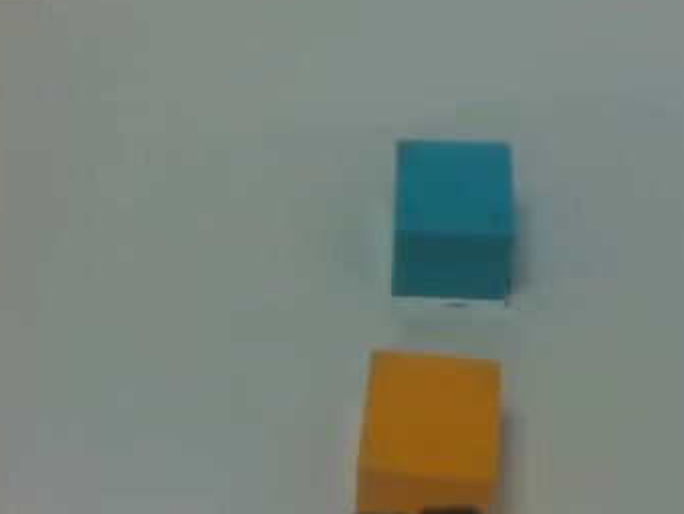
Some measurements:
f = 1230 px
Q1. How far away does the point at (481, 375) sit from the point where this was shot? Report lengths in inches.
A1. Approximately 14.6 inches.

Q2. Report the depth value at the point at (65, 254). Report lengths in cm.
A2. I'd say 43.9 centimeters.

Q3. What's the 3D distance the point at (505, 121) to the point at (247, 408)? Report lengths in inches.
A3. Looks like 6.4 inches.

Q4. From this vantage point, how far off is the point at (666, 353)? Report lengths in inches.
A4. 16.5 inches, roughly.

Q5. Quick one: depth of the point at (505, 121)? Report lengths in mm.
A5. About 486 millimeters.

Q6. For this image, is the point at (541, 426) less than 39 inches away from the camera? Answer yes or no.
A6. yes

